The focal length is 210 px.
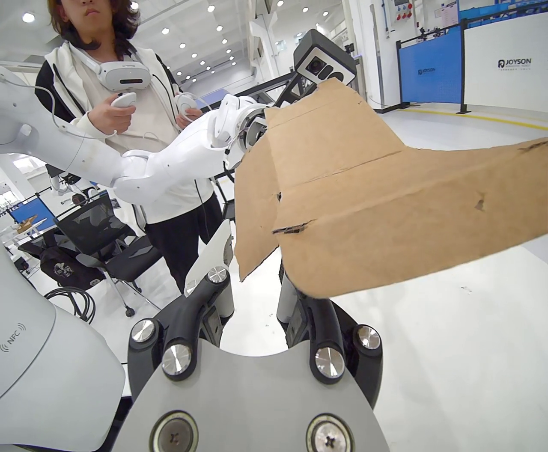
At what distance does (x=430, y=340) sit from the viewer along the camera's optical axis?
0.250m

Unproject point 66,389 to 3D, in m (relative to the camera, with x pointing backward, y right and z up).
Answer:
(-0.271, -0.267, -0.230)

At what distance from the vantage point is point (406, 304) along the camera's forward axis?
30.0cm

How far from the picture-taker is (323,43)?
7.51 inches

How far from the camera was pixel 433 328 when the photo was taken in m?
0.260

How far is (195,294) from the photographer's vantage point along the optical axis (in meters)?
0.081

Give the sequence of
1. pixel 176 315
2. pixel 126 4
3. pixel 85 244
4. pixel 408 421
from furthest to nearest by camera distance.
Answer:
pixel 85 244 → pixel 126 4 → pixel 408 421 → pixel 176 315

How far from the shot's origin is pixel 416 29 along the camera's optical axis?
8.352 ft

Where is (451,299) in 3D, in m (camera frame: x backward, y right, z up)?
(-0.278, 0.283, -0.110)

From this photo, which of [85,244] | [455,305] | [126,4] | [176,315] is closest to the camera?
[176,315]

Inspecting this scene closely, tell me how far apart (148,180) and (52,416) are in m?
0.421

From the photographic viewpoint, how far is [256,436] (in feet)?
0.149

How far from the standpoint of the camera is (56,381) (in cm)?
26.5

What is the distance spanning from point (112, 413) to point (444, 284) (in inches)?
22.71

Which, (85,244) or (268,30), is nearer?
(85,244)

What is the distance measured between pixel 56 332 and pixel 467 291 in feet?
2.017

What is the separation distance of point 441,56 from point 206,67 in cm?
453.9

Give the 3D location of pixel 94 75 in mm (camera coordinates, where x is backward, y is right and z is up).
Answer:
(-533, -446, 409)

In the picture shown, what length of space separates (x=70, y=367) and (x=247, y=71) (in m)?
5.798

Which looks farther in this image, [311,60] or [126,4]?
[126,4]

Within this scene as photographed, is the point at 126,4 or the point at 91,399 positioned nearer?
the point at 91,399

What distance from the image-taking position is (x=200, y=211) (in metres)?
0.818

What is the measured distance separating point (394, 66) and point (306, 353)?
167.31 inches
